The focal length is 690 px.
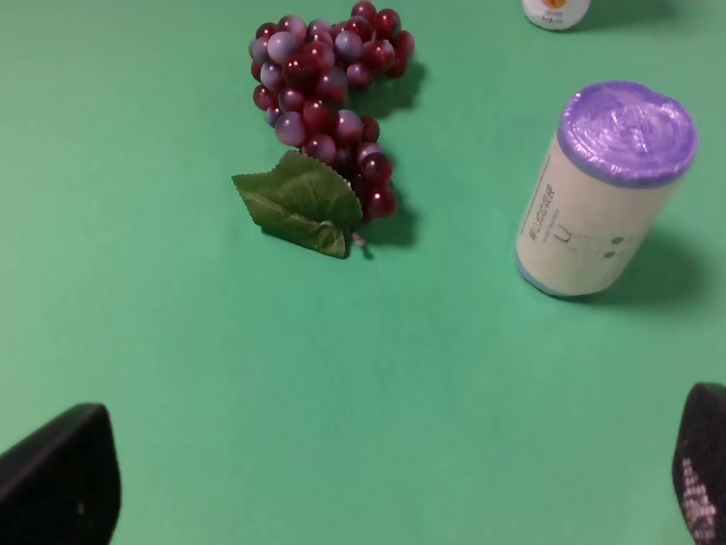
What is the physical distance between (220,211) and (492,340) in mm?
165

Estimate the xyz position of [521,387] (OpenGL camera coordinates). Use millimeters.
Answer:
(76, -56, -328)

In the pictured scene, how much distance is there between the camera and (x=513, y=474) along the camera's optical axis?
0.30 m

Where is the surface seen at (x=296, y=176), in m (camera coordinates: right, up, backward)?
(-0.033, 0.047, -0.351)

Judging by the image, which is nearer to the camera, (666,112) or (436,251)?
(666,112)

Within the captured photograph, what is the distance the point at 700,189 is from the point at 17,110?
41.5 centimetres

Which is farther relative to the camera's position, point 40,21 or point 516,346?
point 40,21

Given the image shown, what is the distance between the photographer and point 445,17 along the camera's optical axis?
0.49 metres

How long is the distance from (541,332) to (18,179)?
30.1 cm

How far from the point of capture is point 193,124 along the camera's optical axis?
0.43m

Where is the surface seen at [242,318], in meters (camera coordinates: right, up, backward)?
(-0.060, -0.025, -0.346)

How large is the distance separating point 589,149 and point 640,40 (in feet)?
0.86

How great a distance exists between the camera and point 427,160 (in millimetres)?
415

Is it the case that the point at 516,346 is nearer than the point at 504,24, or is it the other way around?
the point at 516,346

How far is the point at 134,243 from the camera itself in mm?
372

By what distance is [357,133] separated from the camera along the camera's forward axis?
363 mm

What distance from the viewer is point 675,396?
12.97 inches

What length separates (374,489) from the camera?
0.972 ft

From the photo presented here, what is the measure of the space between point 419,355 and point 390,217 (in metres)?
0.09

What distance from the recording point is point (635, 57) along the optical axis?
0.47 meters

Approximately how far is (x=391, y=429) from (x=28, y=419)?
161 millimetres
